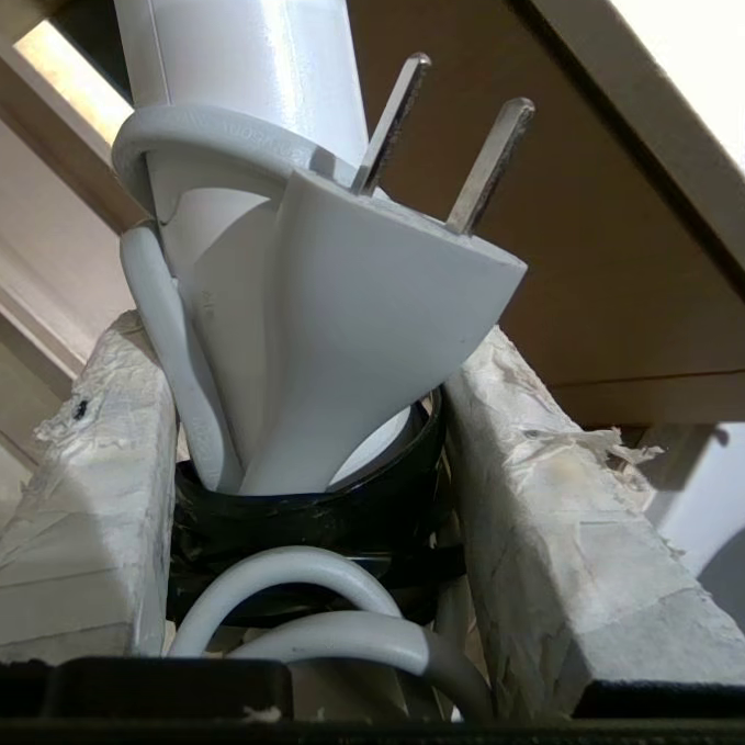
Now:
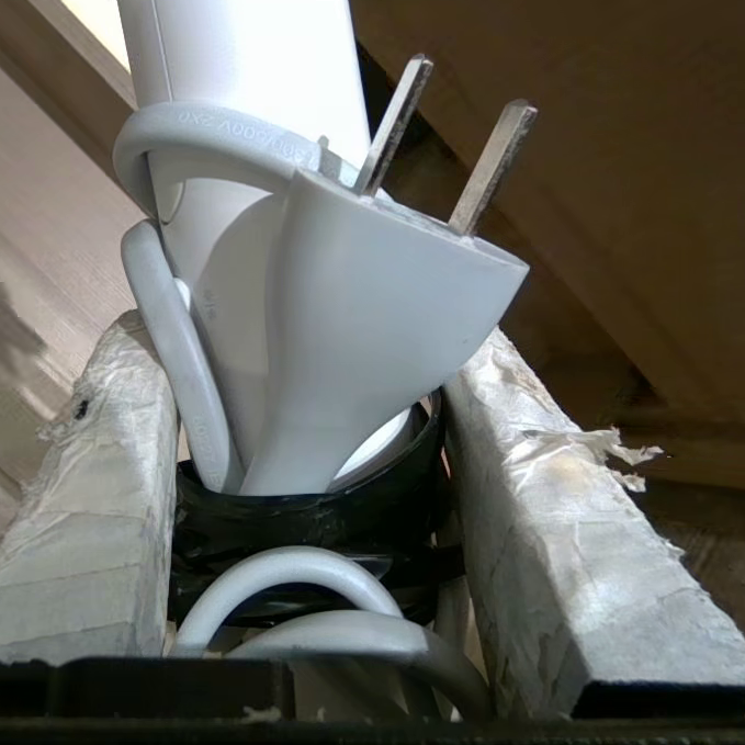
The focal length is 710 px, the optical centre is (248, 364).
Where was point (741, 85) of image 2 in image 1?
[456, 168]
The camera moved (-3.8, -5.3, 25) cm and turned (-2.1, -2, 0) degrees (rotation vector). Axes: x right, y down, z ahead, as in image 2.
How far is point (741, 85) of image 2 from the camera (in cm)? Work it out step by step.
Same point in image 1: (456, 168)
Lens distortion: small
With the camera's turn undone = (456, 168) rotated by (2.1, 2, 0) degrees = (486, 137)
Parallax in x = 486 - 741 = -255 px
Pixels from centre = 486 - 248 = 238 px
Depth = (focal length * move right - pixels from centre * move ahead) / parallax = (710 * (-3.8) - 238 * 25) / (-255) = (-2698 - 5950) / (-255) = -8648 / (-255) = 33.9 cm
